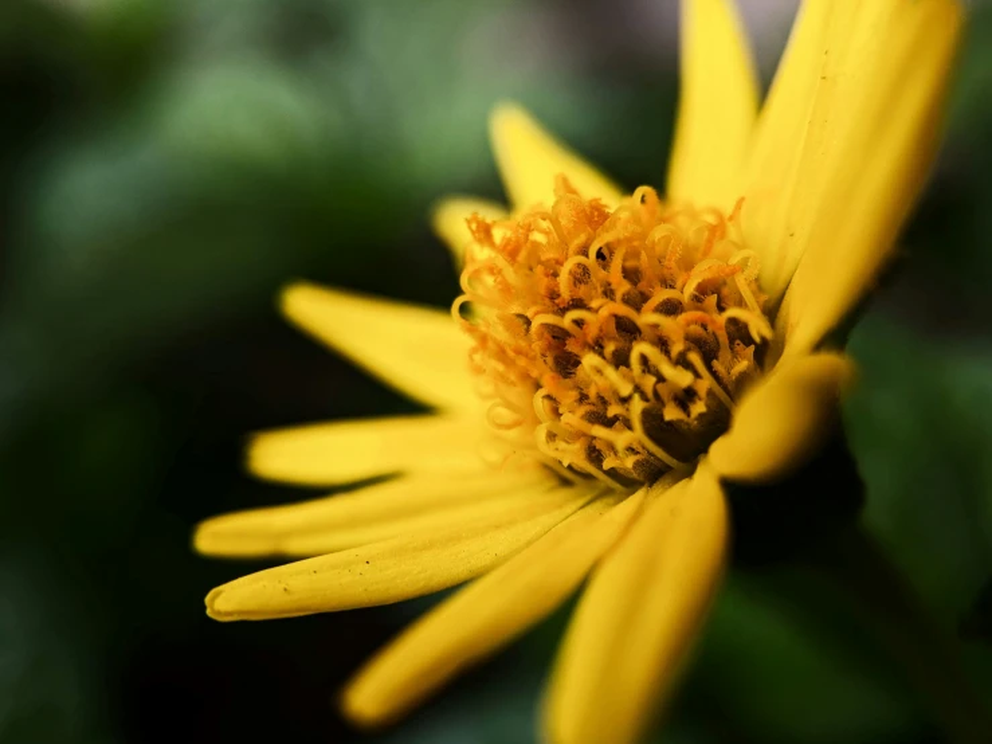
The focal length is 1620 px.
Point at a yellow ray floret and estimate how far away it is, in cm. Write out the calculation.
Pixel: (395, 564)
Opposite edges: (212, 615), (588, 497)
Span in pixels = √((588 − 212)² + (615 − 497)²) = 394 px
Physical span ≈ 1.6 cm
Distance from the camera = focal length × physical span ÷ span in pixels = 1620 × 1.6 ÷ 394 = 6.6 cm
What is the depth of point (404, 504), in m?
0.08
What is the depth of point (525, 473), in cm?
7.7
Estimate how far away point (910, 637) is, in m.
0.07
